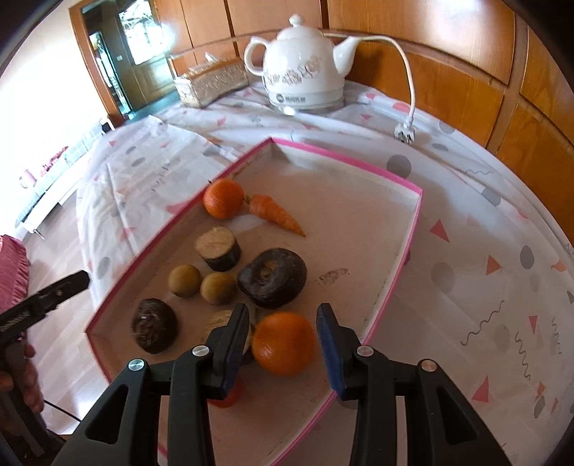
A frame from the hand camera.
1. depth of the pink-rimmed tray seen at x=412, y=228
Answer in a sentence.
The pink-rimmed tray seen at x=412, y=228 appears at a camera distance of 15.5 centimetres.
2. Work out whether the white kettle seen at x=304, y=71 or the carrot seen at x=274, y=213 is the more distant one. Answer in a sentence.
Of the white kettle seen at x=304, y=71 and the carrot seen at x=274, y=213, the more distant from the viewpoint is the white kettle.
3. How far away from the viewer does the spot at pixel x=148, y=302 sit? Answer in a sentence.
In camera coordinates, the spot at pixel x=148, y=302 has a depth of 15.1 centimetres.
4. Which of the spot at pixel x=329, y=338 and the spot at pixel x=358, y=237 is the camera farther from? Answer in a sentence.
Of the spot at pixel x=329, y=338 and the spot at pixel x=358, y=237, the more distant from the viewpoint is the spot at pixel x=358, y=237.
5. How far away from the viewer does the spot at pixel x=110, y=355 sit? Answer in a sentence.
The distance from the camera to the spot at pixel x=110, y=355 comes out to 14.3 centimetres.
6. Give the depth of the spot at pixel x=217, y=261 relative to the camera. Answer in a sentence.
By my estimate, the spot at pixel x=217, y=261 is 16.9 centimetres from the camera.
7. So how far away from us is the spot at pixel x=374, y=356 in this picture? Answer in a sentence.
Measured from the camera, the spot at pixel x=374, y=356 is 7.1 centimetres away.
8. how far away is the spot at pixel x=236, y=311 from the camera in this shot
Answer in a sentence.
The camera is separated from the spot at pixel x=236, y=311 by 10.4 centimetres.
